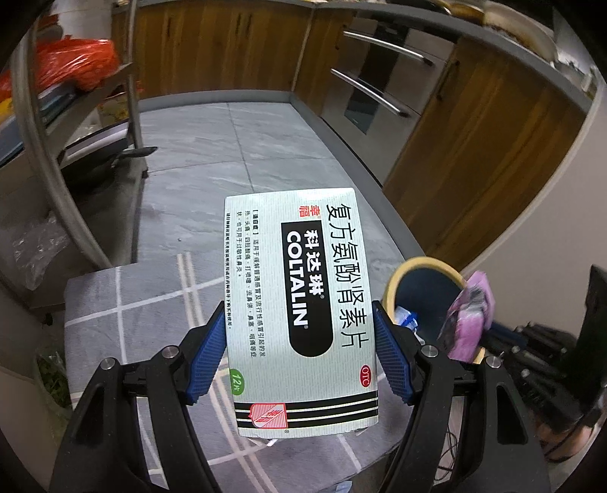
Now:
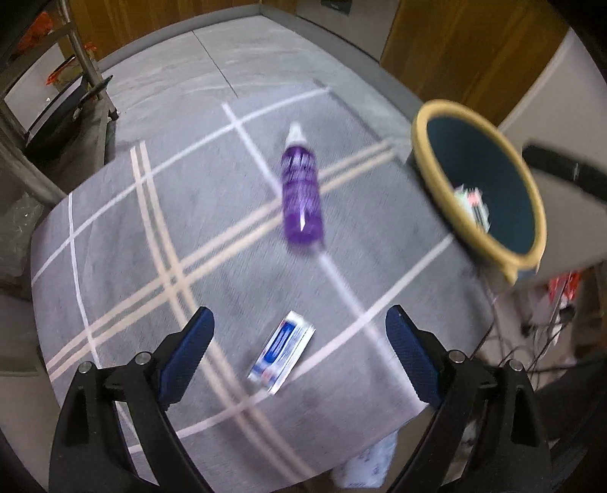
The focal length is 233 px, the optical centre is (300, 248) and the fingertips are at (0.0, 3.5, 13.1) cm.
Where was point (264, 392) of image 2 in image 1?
[261, 445]
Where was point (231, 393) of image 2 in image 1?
[238, 444]
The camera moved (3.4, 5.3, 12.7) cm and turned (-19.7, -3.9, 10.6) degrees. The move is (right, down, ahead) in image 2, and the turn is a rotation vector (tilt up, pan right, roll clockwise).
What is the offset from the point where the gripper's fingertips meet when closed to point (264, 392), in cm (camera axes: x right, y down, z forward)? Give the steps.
Same point in image 1: (261, 445)
Lens distortion: too large to triangulate
Depth by eye ≈ 15.5 cm
Right of the camera ≈ -2.8 cm
Down from the camera ≈ 11.2 cm
Offset = (right, down, depth) − fingertips = (-2.8, 11.2, 15.5) − (0.0, 3.5, 13.1) = (-2.8, 7.7, 2.4) cm
Between the fingers? no
